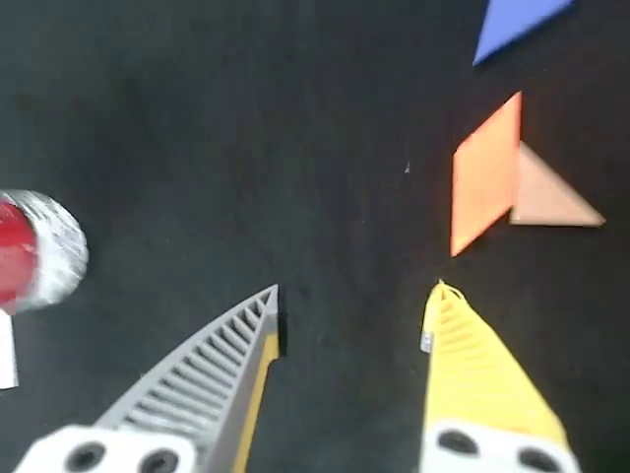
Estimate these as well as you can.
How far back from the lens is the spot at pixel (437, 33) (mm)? 214 mm
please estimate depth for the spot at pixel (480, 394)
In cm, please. 8.7 cm
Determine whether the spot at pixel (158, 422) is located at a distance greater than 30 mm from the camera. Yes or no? Yes
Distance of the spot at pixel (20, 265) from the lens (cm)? 24.4 cm
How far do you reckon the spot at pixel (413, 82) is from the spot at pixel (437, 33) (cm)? 2.5 cm
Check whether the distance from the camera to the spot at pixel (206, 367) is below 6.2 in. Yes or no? Yes
